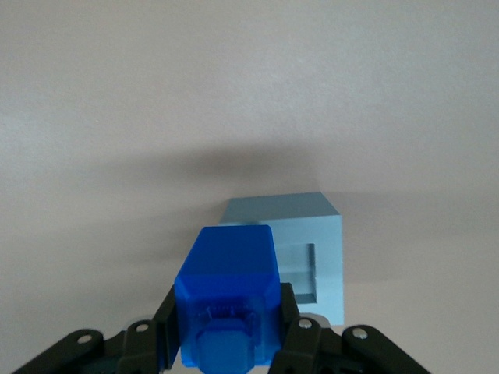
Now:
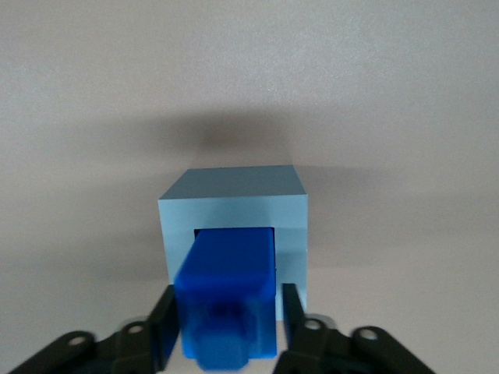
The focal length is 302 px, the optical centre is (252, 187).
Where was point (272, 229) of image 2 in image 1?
[310, 246]
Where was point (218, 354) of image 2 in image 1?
moved
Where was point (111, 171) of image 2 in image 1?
[160, 202]
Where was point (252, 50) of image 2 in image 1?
[282, 96]
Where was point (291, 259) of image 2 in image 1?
[327, 273]
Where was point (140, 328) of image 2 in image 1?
on the gripper
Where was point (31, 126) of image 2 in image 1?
[94, 165]
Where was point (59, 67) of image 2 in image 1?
[121, 116]
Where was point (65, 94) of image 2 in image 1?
[125, 138]
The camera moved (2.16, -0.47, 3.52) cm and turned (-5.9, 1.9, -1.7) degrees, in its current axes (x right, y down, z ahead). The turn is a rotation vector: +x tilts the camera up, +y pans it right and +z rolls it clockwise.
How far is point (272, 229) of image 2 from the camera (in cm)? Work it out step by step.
Same point in image 1: (310, 246)
Lens distortion: small
With the camera's turn undone = (310, 246) rotated by (5.9, -1.9, 1.7) degrees = (298, 216)
Shift in x = 298 − 272 = 26 px
Pixels from centre = 298 − 252 = 46 px
Depth = (focal length × move right − pixels from centre × move ahead) / shift = (302 × 2.16 − 46 × 3.52) / 26 = (652.32 − 161.92) / 26 = 490.4 / 26 = 18.9 cm
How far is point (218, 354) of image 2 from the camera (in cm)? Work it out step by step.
Same point in image 1: it moved, so can't triangulate
Depth ≈ 11.9 cm
